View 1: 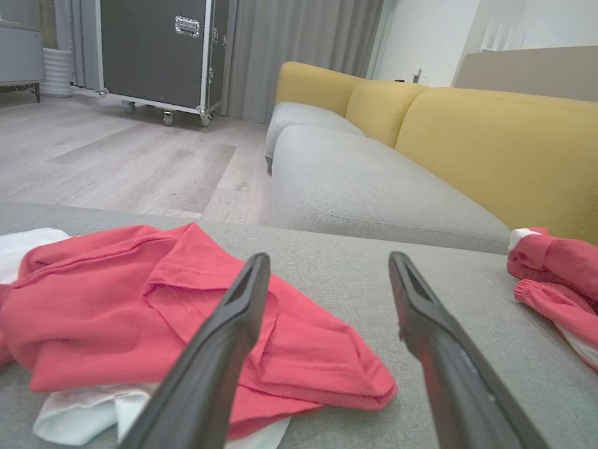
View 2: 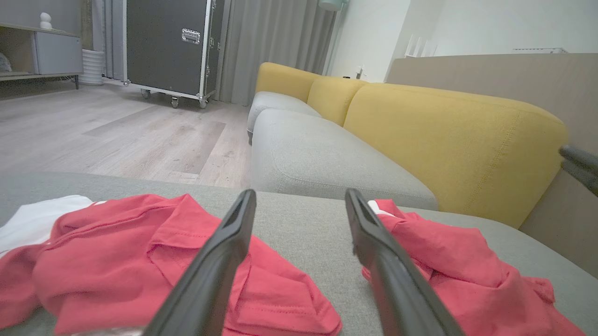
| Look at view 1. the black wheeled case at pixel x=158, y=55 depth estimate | 218 cm. |
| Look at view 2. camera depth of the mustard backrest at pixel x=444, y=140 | 79 cm. |
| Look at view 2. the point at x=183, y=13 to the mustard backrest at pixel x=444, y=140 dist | 231 cm. |
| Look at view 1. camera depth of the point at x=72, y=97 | 265 cm. |
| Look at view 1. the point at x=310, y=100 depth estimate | 260 cm. |
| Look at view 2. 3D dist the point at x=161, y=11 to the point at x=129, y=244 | 251 cm. |
